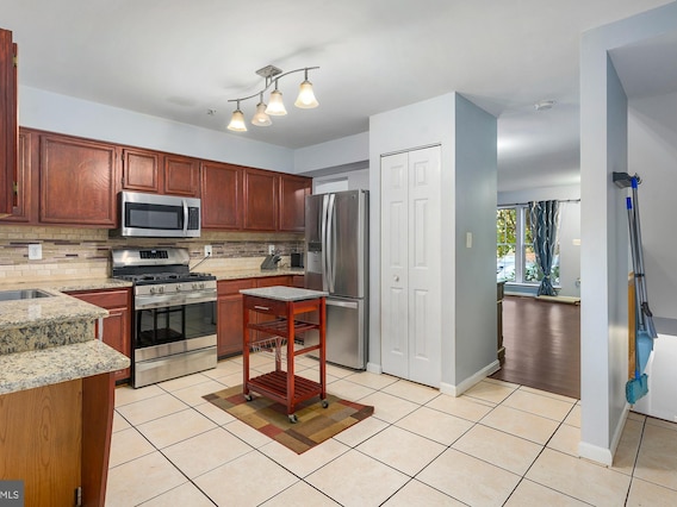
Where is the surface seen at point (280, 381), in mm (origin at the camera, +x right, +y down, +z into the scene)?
(-454, 998, 3037)

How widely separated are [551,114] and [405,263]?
208cm

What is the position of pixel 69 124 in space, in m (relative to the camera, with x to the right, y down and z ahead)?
(-2.33, -1.12, 3.30)

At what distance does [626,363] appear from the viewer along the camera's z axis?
282 centimetres

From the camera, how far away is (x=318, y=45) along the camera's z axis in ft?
8.15

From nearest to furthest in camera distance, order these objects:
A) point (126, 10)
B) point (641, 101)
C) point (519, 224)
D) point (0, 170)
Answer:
point (0, 170) < point (126, 10) < point (641, 101) < point (519, 224)

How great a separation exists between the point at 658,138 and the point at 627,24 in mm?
1234

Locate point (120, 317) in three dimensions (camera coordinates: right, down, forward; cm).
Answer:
(-187, 55, 329)

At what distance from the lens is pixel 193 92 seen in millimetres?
3230

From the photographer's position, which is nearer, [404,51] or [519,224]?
[404,51]

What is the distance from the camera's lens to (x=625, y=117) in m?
2.89

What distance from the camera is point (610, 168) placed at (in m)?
2.37

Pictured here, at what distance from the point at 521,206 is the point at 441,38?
25.4 ft

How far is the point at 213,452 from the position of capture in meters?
2.29

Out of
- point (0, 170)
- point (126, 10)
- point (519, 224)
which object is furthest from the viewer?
point (519, 224)

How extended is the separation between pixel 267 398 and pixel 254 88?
2481 millimetres

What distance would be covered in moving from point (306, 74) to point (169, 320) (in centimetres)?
244

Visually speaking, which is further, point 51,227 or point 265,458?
point 51,227

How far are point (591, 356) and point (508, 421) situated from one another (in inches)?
30.8

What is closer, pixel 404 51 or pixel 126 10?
pixel 126 10

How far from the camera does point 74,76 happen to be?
2897 millimetres

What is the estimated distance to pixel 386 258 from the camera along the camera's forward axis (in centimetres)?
369

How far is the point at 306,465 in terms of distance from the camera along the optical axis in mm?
2180
